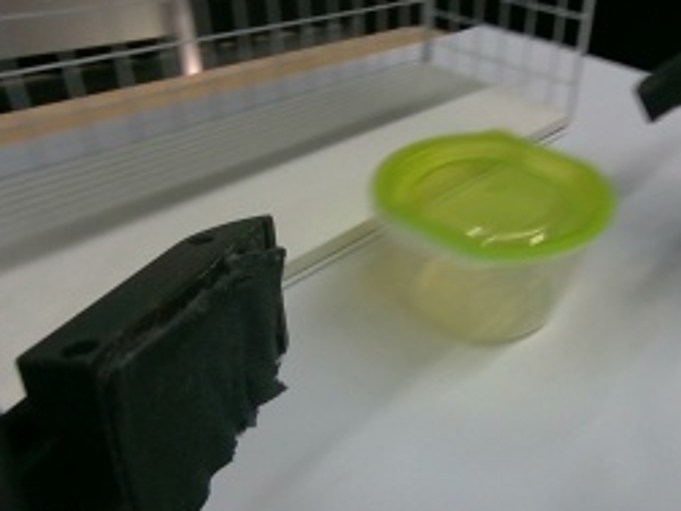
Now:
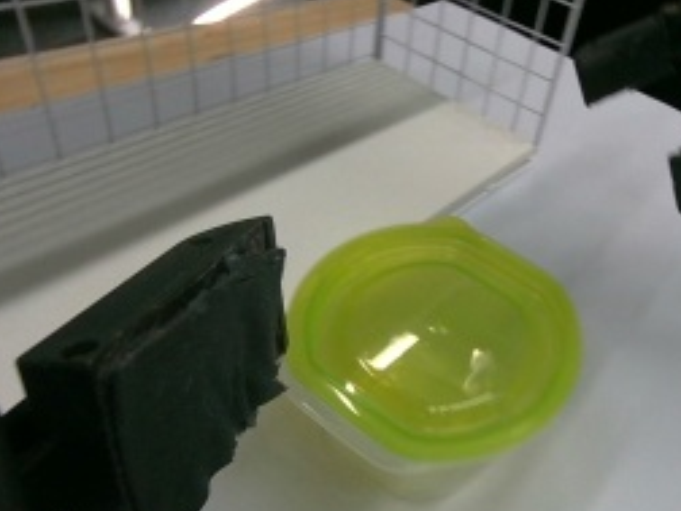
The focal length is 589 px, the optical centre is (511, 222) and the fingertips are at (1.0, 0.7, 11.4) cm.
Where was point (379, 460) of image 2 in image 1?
[454, 259]
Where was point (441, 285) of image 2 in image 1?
[491, 173]
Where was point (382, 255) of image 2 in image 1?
[442, 153]
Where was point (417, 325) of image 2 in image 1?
[473, 195]
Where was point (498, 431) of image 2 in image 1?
[547, 243]
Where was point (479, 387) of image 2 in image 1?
[527, 225]
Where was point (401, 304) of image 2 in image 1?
[459, 184]
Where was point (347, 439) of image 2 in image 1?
[428, 246]
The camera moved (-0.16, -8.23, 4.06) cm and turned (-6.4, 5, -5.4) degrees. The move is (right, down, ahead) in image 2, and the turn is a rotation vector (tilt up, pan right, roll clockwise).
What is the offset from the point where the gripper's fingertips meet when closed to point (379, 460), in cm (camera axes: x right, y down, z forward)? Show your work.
Same point in image 1: (454, 259)
Lens distortion: small
With the camera's turn undone = (454, 259) rotated by (6.4, -5, 5.4) degrees = (401, 185)
Shift in y = 185 - 460 = -275 px
Pixels from centre = 185 - 222 = -37 px
Depth = (focal length × move down - pixels from centre × move ahead) / shift = (589 × (-8.23) - (-37) × 4.06) / (-275) = (-4847.47 - (-150.22)) / (-275) = -4697.25 / (-275) = 17.1 cm
Right of the camera = (x - centre x) × depth / focal length = (379 - 511) × 17.1 / 589 = -3.8 cm
Down from the camera = (y - centre y) × depth / focal length = (460 - 222) × 17.1 / 589 = 6.9 cm
Offset = (right, down, depth) - fingertips = (-3.8, 6.9, 17.1) - (1.0, 0.7, 11.4) = (-4.8, 6.2, 5.7) cm
Between the fingers? no
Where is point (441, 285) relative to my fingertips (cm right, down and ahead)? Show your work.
Same point in image 1: (491, 173)
Lens distortion: small
With the camera's turn undone = (491, 173) rotated by (6.4, -5, 5.4) degrees = (447, 101)
Shift in y = 101 - 285 = -184 px
Pixels from centre = 101 - 222 = -121 px
Depth = (focal length × move down - pixels from centre × move ahead) / shift = (589 × (-8.23) - (-121) × 4.06) / (-184) = (-4847.47 - (-491.26)) / (-184) = -4356.21 / (-184) = 23.7 cm
Right of the camera = (x - centre x) × depth / focal length = (441 - 511) × 23.7 / 589 = -2.8 cm
Down from the camera = (y - centre y) × depth / focal length = (285 - 222) × 23.7 / 589 = 2.5 cm
Offset = (right, down, depth) - fingertips = (-2.8, 2.5, 23.7) - (1.0, 0.7, 11.4) = (-3.8, 1.8, 12.3) cm
Between the fingers? no
